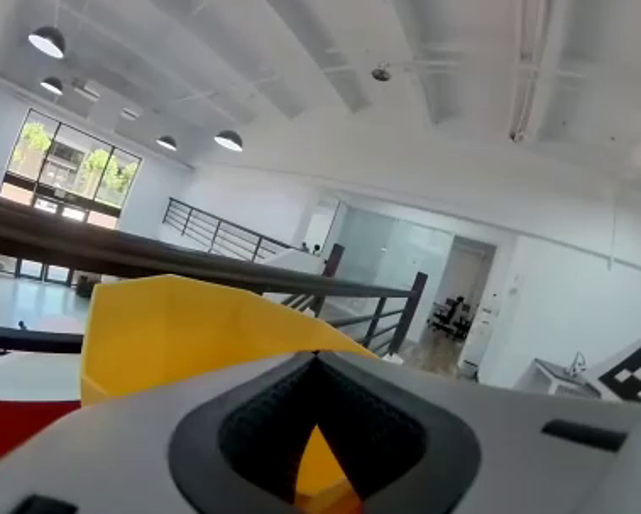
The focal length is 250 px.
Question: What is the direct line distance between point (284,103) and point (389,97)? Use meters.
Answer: 1.757 m

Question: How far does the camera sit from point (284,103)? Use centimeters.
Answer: 382.9 cm

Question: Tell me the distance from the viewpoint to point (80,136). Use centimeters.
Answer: 378.2 cm

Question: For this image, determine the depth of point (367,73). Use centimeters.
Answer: 287.2 cm

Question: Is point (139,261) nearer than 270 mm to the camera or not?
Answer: No

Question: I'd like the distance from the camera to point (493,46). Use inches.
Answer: 72.2 in

